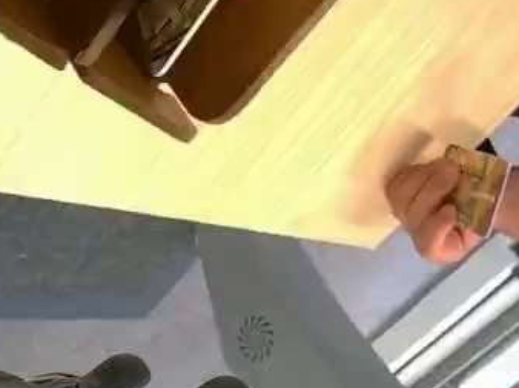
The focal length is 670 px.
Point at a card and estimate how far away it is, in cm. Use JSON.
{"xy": [479, 186], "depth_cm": 50.4}
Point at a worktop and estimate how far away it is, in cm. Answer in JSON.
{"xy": [361, 88], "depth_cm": 41.8}
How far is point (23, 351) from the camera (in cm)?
197.3
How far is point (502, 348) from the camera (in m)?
3.753
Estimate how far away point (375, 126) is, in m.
0.463
